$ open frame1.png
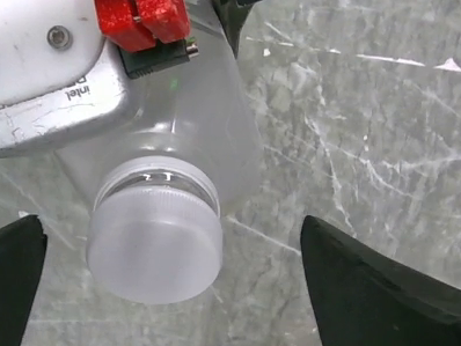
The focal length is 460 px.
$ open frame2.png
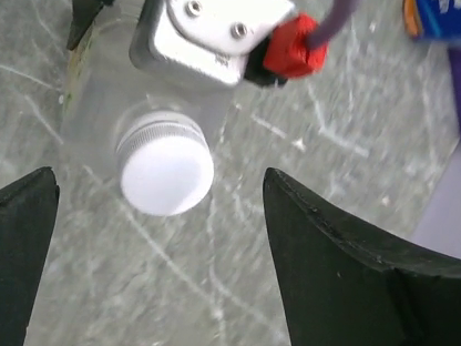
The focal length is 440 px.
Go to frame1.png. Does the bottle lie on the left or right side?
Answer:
Left.
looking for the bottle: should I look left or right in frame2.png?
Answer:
Left.
